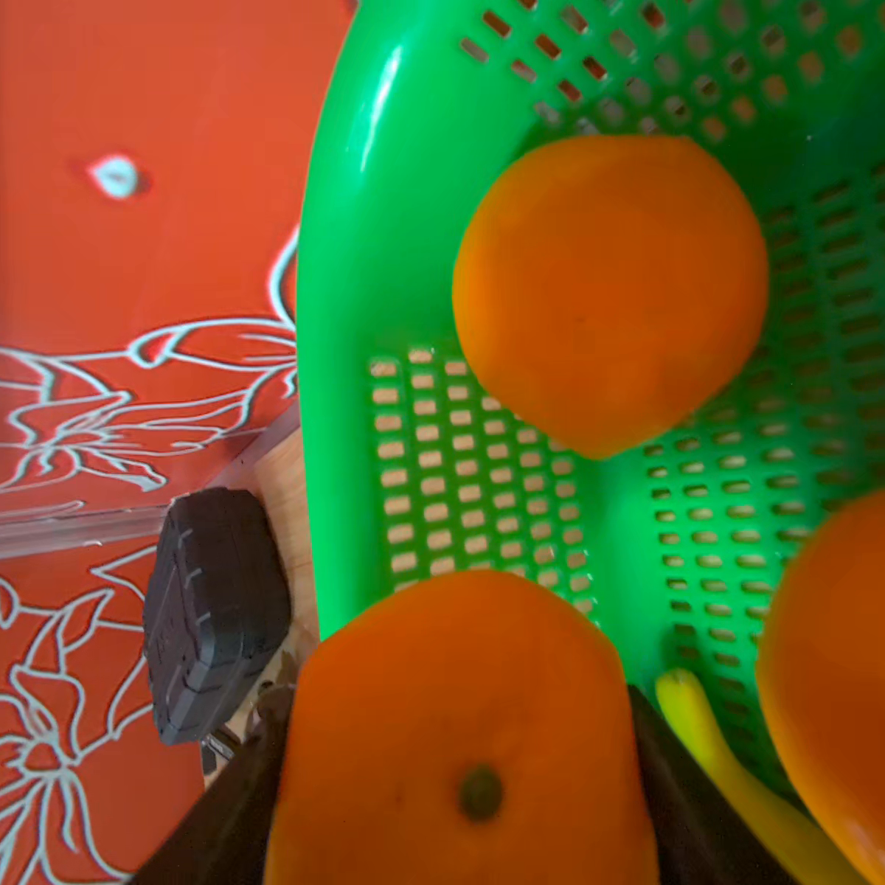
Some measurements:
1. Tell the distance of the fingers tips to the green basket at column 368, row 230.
The fingertips are 0.113 metres from the green basket at column 368, row 230.
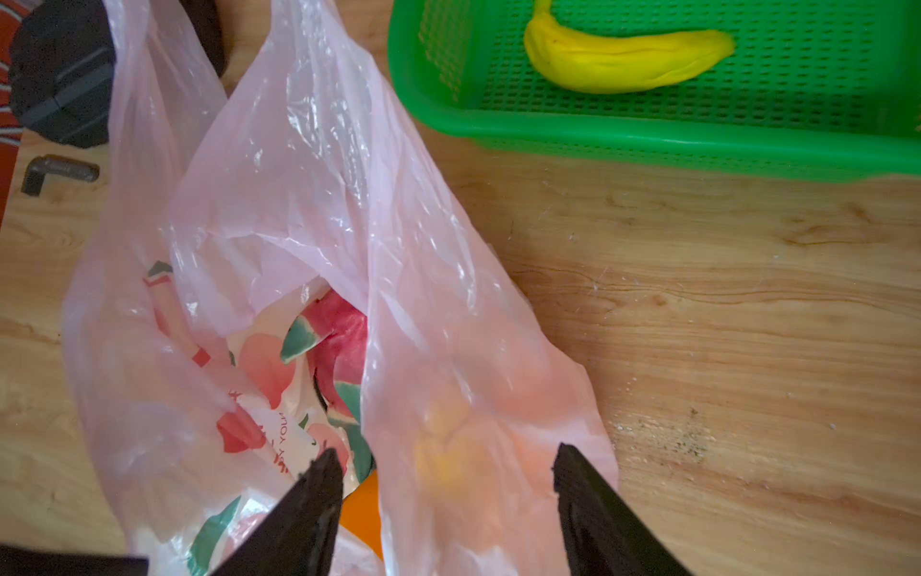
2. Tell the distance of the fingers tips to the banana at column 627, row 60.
The fingertips are 0.287 metres from the banana at column 627, row 60.
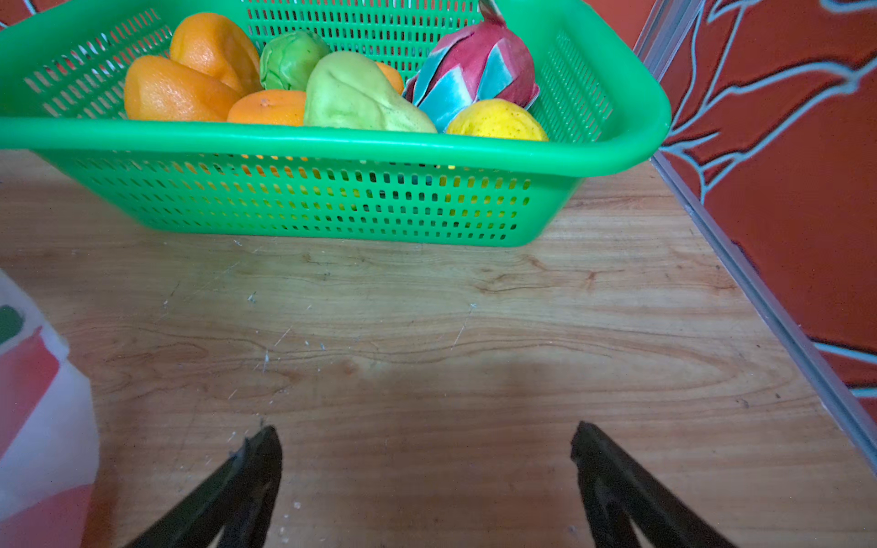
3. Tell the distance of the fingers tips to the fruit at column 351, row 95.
The fingertips are 0.180 metres from the fruit at column 351, row 95.
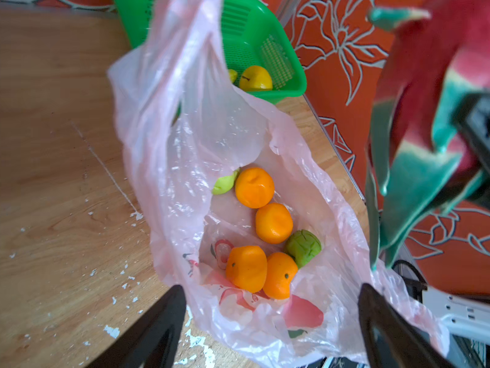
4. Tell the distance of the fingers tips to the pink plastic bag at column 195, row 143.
The fingertips are 0.159 metres from the pink plastic bag at column 195, row 143.
